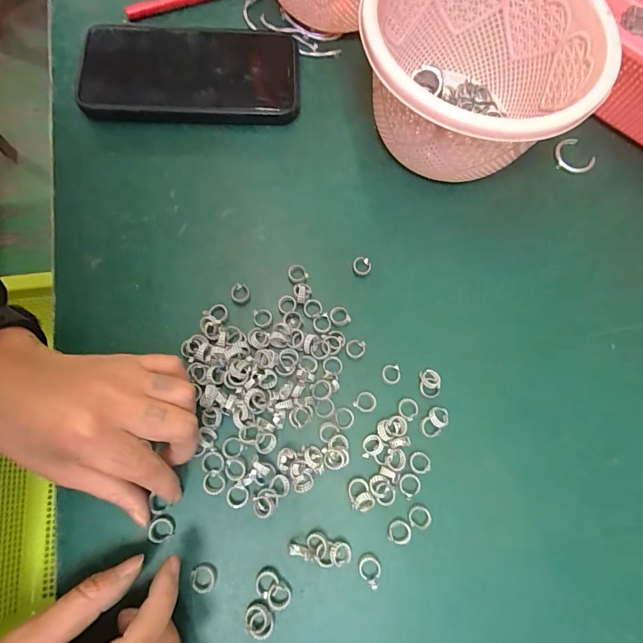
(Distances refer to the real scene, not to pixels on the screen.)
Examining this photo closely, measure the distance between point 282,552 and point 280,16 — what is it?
1.313 ft

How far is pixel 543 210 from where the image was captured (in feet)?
0.99

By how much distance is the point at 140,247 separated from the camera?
10.79 inches

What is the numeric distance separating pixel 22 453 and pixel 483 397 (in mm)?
258

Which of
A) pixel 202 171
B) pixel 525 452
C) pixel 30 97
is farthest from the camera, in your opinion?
pixel 30 97

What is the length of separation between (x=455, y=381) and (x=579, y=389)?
0.09 meters

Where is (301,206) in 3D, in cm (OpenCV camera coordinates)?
(-1.5, -8.4, 29.3)

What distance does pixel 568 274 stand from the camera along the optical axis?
29.0 cm

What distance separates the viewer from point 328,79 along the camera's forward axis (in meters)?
0.32

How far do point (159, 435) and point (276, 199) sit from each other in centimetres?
18.0

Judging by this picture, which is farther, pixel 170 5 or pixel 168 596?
pixel 170 5

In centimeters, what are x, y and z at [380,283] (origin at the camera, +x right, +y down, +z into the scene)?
(4.2, -2.7, 28.4)

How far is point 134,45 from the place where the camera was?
0.30 meters

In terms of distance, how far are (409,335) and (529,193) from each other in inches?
5.88

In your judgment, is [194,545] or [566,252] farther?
[566,252]

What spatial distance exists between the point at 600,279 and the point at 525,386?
0.332 feet

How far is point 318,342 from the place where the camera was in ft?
0.85

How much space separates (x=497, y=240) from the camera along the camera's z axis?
295mm

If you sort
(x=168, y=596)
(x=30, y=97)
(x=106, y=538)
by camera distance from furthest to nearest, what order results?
(x=30, y=97)
(x=106, y=538)
(x=168, y=596)

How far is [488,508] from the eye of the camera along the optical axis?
242 millimetres

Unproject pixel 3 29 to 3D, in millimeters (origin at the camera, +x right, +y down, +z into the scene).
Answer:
(-917, -842, 1163)

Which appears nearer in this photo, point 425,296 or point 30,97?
point 425,296

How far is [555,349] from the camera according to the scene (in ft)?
0.90
